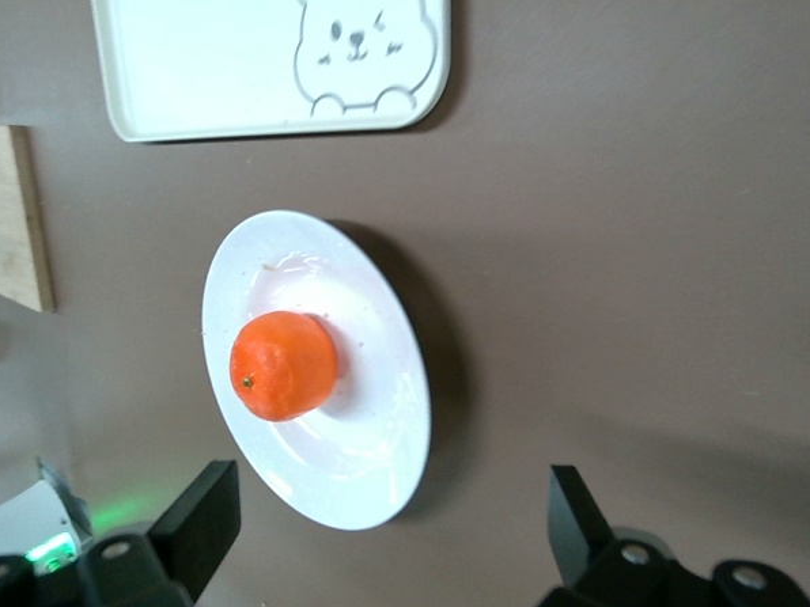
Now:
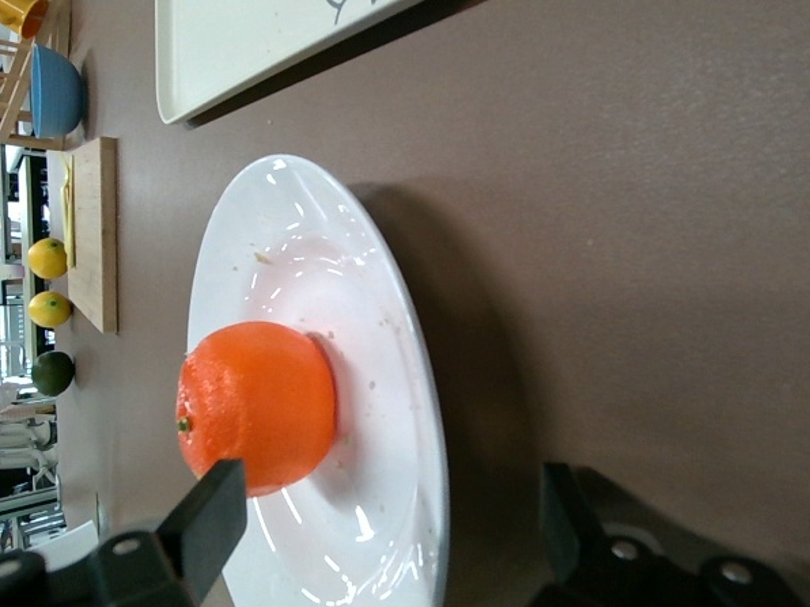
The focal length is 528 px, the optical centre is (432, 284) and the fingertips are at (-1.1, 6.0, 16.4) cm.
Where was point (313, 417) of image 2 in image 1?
[326, 367]
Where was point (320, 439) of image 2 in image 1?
[330, 379]
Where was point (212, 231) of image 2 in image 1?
[225, 249]
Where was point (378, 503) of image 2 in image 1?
[370, 411]
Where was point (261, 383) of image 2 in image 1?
[298, 352]
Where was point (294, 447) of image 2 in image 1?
[319, 386]
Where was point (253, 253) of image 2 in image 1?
[260, 264]
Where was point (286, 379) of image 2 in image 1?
[310, 348]
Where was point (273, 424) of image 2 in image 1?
[307, 375]
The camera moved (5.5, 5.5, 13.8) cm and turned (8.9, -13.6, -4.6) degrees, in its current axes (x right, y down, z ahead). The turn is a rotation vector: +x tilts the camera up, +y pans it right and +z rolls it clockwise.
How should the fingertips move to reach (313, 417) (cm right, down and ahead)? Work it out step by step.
Match in image 1: (326, 367)
Lens distortion: small
Without the rotation = (326, 367) rotated by (-8.9, 13.6, 4.6) degrees = (442, 447)
Disparity in x = 442 - 313 = 129 px
Pixels from centre = 442 - 432 = 10 px
Depth = (focal length * move right - pixels from centre * move ahead) / disparity = (528 * 5.5 - 10 * 13.8) / 129 = (2904 - 138) / 129 = 2766 / 129 = 21.4 cm
Right of the camera = (x - centre x) * depth / focal length = (313 - 432) * 21.4 / 528 = -4.8 cm
Down from the camera = (y - centre y) * depth / focal length = (417 - 284) * 21.4 / 528 = 5.4 cm
From the fingertips = (right, down, depth) - fingertips = (-4.8, 5.4, 21.4) - (-1.1, 6.0, 16.4) = (-3.7, -0.6, 5.0) cm
If I closed now, would that point be between the fingertips? no
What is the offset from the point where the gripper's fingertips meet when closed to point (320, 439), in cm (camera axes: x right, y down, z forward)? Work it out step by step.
Match in image 1: (330, 379)
Lens distortion: small
Without the rotation = (330, 379) rotated by (-8.9, 13.6, 4.6) degrees = (444, 461)
Disparity in x = 444 - 320 = 124 px
Pixels from centre = 444 - 432 = 12 px
Depth = (focal length * move right - pixels from centre * move ahead) / disparity = (528 * 5.5 - 12 * 13.8) / 124 = (2904 - 165.6) / 124 = 2738.4 / 124 = 22.1 cm
Right of the camera = (x - centre x) * depth / focal length = (320 - 432) * 22.1 / 528 = -4.7 cm
Down from the camera = (y - centre y) * depth / focal length = (439 - 284) * 22.1 / 528 = 6.5 cm
From the fingertips = (right, down, depth) - fingertips = (-4.7, 6.5, 22.1) - (-1.1, 6.0, 16.4) = (-3.6, 0.5, 5.7) cm
If I closed now, would that point be between the fingertips? no
